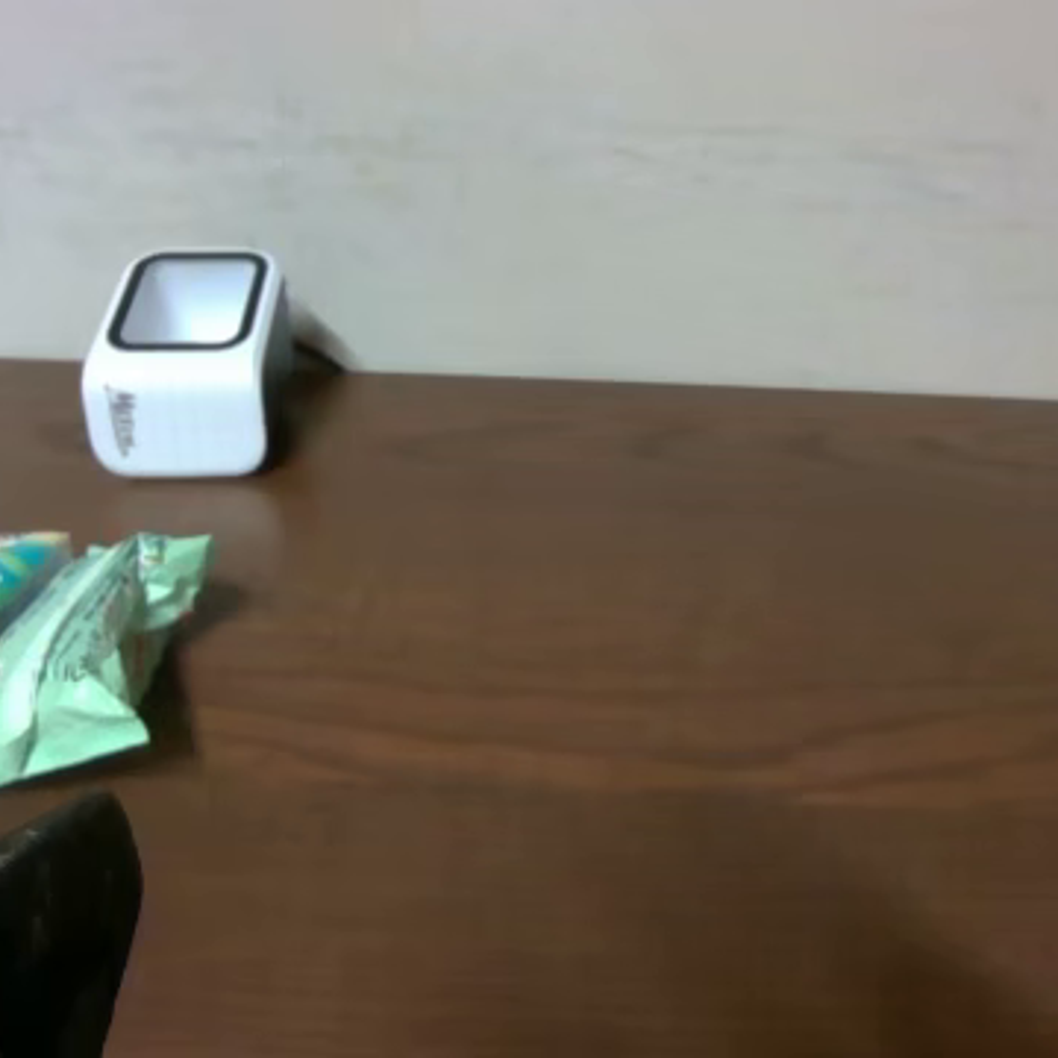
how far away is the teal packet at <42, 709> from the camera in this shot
11.7 inches.
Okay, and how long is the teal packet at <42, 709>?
4.1 inches.
